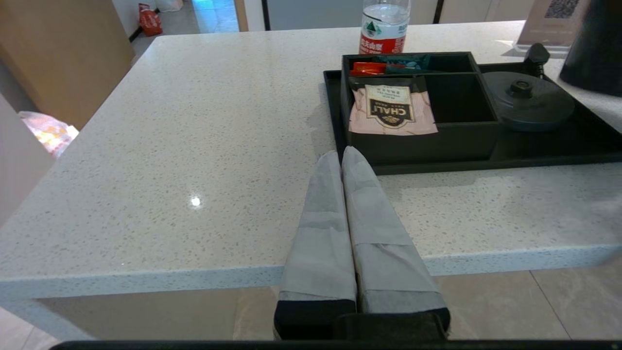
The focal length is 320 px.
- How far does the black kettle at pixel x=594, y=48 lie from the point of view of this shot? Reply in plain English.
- Roughly 18.1 inches from the viewpoint.
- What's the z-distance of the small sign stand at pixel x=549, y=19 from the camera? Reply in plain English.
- Estimated at 22.8 inches.
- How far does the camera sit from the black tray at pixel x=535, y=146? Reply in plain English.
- I'd estimate 15.7 inches.
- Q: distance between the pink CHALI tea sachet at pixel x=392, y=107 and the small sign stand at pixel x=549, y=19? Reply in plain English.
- Roughly 18.7 inches.
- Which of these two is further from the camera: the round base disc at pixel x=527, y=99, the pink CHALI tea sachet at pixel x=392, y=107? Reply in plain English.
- The round base disc is the more distant one.
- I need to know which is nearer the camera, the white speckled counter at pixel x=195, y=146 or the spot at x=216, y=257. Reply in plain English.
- Closer: the spot at x=216, y=257
